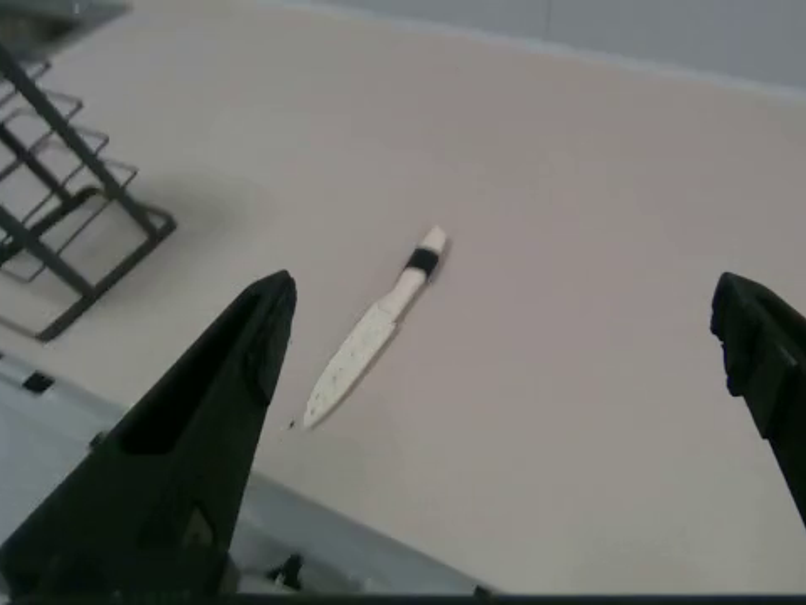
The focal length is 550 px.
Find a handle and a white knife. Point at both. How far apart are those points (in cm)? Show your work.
Handle: pixel (425, 259), depth ≈ 44.7 cm
White knife: pixel (376, 326), depth ≈ 41.9 cm
Difference across the image ≈ 6.4 cm
Depth difference = 44.7 - 41.9 = 2.8 cm
Distance = √(difference across the image² + depth difference²) = √(6.4² + 2.8²) = 7.0 cm
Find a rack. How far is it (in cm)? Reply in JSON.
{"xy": [10, 226], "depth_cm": 38.8}
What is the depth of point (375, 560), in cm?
35.6
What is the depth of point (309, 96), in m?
0.582
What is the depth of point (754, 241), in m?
0.456
